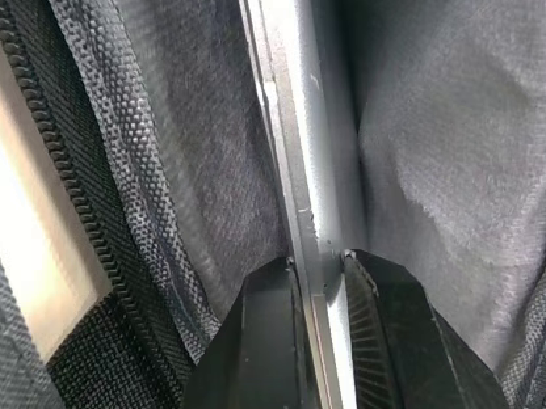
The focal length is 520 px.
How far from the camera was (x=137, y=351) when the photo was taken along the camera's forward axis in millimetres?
95

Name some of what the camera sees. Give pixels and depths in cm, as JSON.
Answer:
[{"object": "silver laptop", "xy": [305, 109], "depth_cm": 8.1}]

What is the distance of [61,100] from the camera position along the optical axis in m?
0.076

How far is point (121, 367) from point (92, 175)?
1.41 inches

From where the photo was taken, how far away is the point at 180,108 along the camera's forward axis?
0.280 feet

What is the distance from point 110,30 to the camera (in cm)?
7.5

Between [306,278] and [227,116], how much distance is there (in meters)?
0.032

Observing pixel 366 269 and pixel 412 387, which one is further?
pixel 366 269

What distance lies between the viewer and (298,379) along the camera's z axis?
0.204 feet

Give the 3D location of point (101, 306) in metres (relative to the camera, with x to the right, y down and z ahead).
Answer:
(-0.029, 0.017, 0.089)

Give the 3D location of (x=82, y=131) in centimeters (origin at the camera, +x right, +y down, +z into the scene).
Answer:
(-2.9, -1.1, 7.9)

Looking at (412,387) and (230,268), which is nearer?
(412,387)

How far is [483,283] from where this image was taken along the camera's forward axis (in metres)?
0.102

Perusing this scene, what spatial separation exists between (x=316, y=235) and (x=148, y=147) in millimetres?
31

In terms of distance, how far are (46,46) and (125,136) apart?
17mm

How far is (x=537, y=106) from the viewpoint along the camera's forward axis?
7.8 centimetres

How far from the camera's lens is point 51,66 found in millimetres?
75
